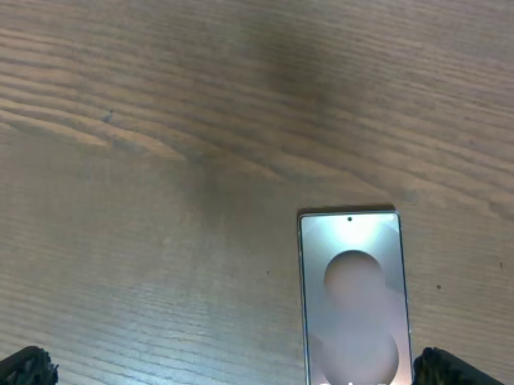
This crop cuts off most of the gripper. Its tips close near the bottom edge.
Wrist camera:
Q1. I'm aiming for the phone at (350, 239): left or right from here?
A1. right

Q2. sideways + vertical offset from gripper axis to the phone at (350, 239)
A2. 0.08 m to the right, 0.07 m down

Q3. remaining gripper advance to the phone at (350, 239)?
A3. 0.20 m

